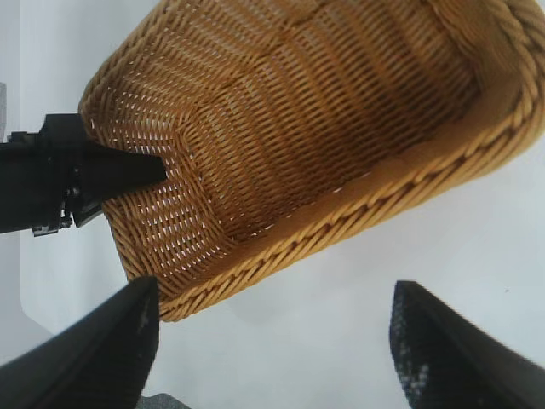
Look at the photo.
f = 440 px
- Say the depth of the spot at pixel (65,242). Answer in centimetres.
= 59.6
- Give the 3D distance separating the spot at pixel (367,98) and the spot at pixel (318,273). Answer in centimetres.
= 13.5
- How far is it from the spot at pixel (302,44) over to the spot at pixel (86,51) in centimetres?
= 32.8
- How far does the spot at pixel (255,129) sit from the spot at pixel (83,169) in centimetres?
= 13.3
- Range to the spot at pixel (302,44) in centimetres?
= 31.7
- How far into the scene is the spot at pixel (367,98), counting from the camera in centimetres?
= 29.2
